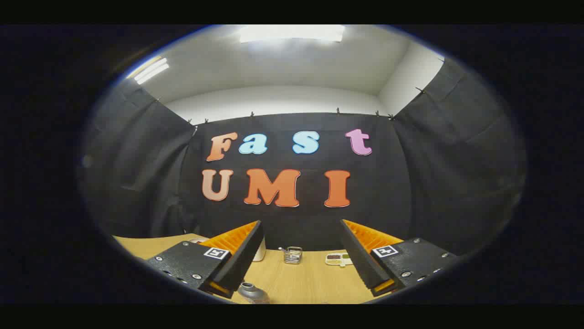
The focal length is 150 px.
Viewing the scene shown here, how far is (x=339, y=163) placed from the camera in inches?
39.61

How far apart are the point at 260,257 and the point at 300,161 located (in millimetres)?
747

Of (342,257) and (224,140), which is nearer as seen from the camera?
(342,257)

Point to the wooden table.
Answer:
[301,283]

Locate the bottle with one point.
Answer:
[252, 293]

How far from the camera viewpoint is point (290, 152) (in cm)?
105.7

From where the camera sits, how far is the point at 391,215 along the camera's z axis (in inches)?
34.19

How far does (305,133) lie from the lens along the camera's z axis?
1093 millimetres

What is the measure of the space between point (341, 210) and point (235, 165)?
33.22 inches

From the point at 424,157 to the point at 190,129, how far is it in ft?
6.818

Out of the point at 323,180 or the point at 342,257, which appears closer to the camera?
the point at 342,257

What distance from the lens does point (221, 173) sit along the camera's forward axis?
1.063m

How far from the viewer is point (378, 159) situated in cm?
99.0

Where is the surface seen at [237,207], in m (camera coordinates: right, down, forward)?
(-0.426, 0.301, 0.983)

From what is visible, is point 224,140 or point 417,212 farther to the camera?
point 224,140

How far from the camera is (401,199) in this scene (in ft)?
2.912

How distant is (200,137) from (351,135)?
1357 millimetres

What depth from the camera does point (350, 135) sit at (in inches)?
41.73

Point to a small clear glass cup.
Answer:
[292, 254]

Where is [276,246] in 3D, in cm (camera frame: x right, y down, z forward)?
(-13.7, 58.5, 88.7)
